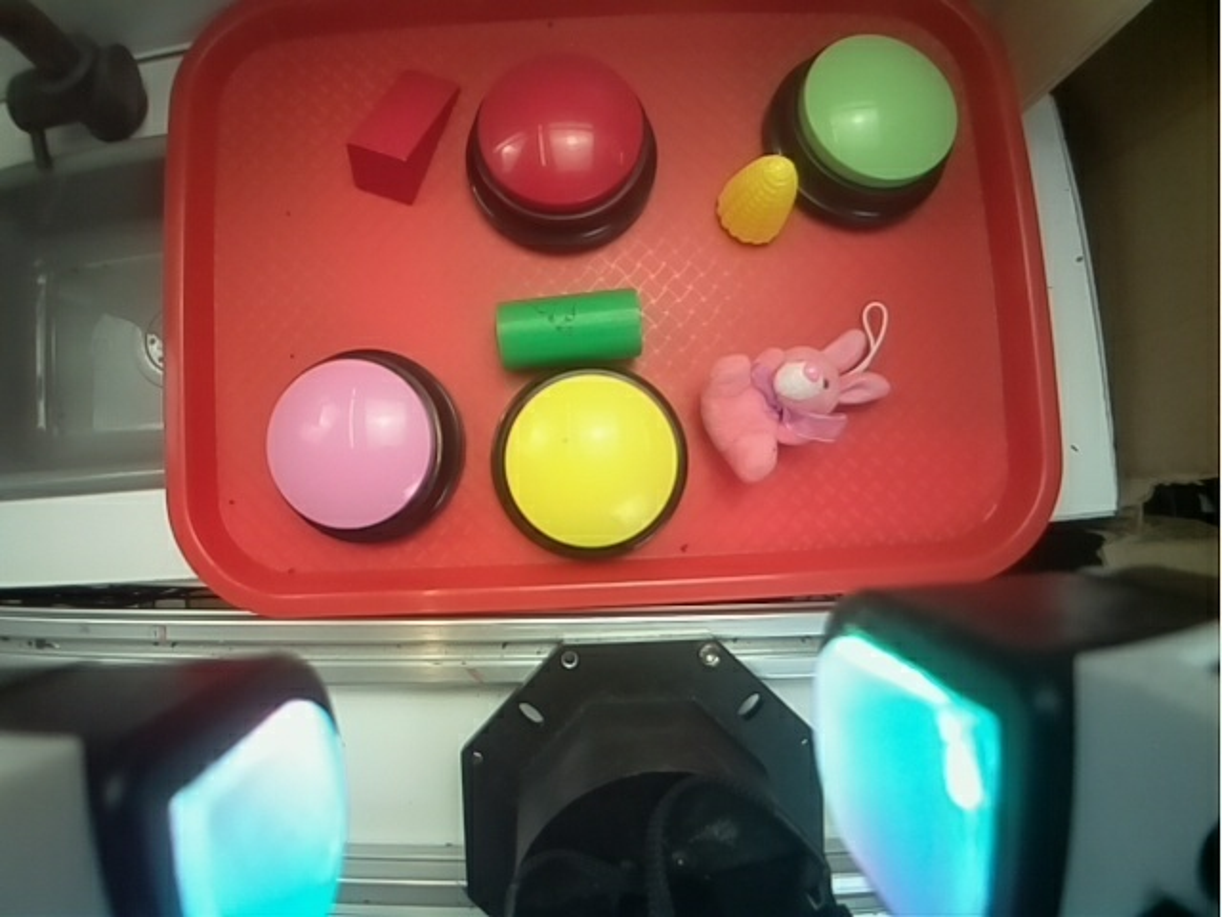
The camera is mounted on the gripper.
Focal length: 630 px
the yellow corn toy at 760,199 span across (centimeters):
4.2
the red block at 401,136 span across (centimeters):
3.4
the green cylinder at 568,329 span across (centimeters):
3.1
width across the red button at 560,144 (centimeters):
7.9
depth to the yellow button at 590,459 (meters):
0.266
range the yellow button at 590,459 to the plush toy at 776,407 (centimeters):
8.6
